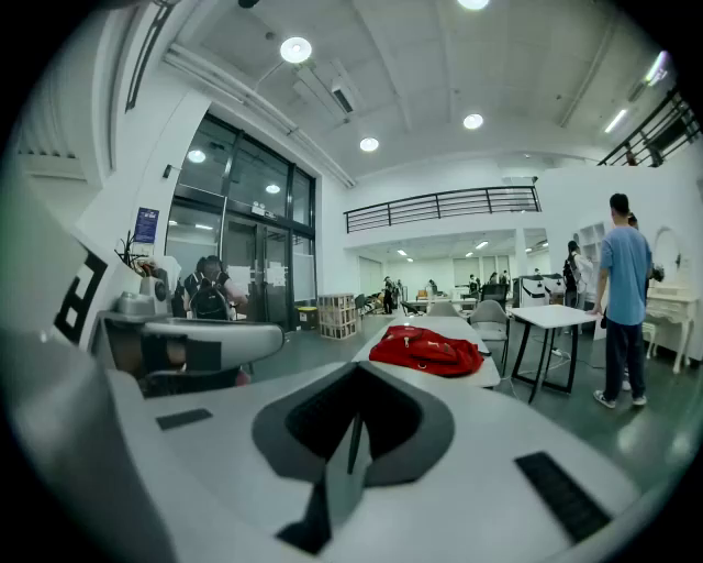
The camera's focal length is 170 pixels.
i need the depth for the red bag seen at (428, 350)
The red bag seen at (428, 350) sits about 63.9cm away.
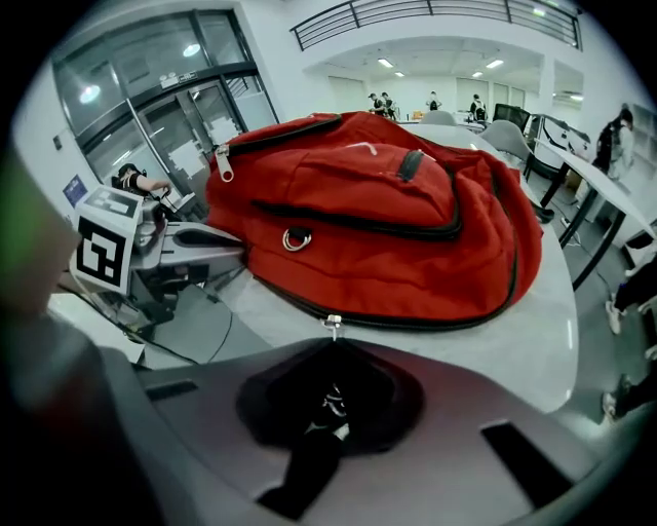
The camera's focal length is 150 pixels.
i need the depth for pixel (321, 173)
Pixel (321, 173) sits about 13.7cm away.
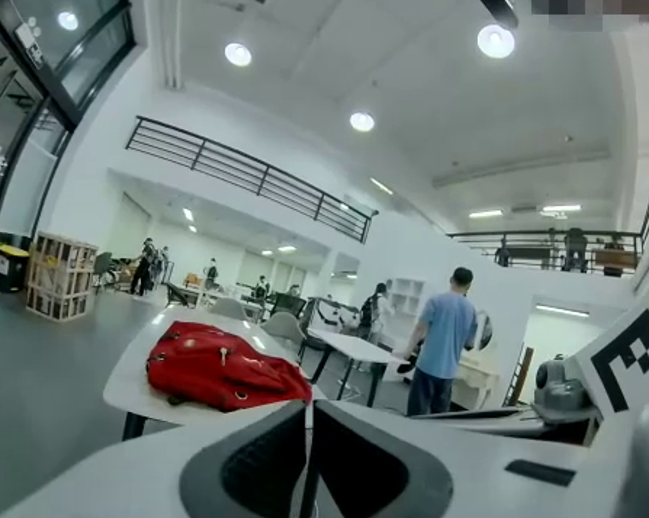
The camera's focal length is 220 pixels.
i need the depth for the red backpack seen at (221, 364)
The red backpack seen at (221, 364) sits about 45.3cm away.
